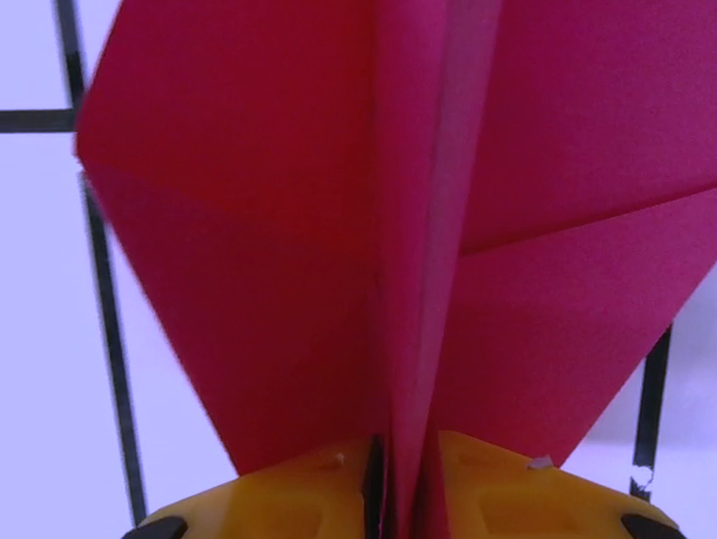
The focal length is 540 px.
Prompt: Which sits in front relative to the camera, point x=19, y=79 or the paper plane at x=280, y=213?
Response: The paper plane at x=280, y=213 is the nearer one.

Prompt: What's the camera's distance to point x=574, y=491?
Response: I'd estimate 68 mm.

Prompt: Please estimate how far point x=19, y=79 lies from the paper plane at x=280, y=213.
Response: Approximately 58 mm.

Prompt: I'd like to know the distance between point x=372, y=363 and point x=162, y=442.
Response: I get 54 mm.

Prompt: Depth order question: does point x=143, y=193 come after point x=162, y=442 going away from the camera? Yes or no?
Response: no

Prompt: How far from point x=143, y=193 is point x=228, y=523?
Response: approx 42 mm

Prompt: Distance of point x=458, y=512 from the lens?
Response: The depth is 64 mm.

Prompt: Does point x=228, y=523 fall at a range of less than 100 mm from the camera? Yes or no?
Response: yes

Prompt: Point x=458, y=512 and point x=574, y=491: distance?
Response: 16 mm

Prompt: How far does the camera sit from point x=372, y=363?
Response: About 83 mm from the camera.

